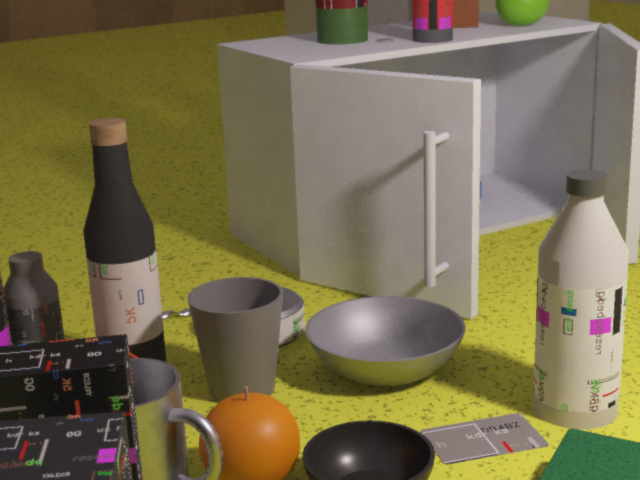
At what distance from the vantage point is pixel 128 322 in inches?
34.74

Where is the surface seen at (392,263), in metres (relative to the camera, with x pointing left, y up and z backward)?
(-0.074, -0.024, -1.041)

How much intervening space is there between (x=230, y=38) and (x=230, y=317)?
2256 mm

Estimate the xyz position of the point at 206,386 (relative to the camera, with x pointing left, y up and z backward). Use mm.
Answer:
(99, -128, -896)

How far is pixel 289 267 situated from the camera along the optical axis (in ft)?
3.804

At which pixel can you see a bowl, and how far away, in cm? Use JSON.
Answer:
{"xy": [385, 338], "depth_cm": 95.3}

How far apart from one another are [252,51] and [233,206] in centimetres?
20.9

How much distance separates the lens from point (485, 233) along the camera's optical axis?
1.252 metres

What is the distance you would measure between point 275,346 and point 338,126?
0.272 meters

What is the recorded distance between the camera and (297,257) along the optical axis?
3.730 feet

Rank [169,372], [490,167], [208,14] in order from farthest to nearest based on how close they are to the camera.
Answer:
[208,14] > [490,167] > [169,372]

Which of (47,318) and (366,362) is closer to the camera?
(366,362)

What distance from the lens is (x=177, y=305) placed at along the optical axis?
3.524ft

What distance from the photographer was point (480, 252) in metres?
1.191

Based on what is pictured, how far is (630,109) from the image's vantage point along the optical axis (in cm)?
109.2

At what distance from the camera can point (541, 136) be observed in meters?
1.379

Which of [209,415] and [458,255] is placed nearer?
[209,415]

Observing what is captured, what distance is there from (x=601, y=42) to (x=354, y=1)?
1.034ft
